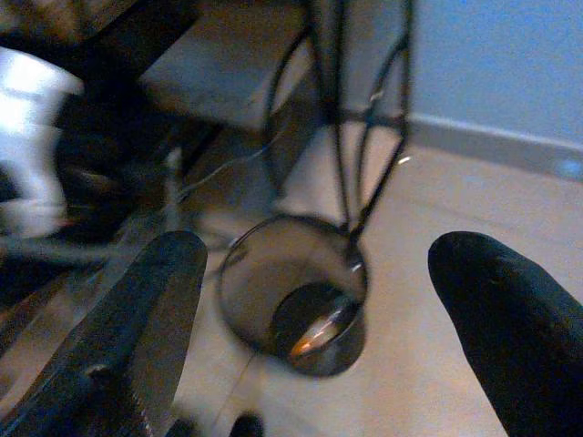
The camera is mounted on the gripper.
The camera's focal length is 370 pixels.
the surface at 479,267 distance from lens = 7.8cm
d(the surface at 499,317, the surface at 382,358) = 71.7cm
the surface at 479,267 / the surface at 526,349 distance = 1.8cm
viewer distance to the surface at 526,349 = 6.7cm
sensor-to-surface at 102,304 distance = 6.7cm
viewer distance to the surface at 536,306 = 6.4cm
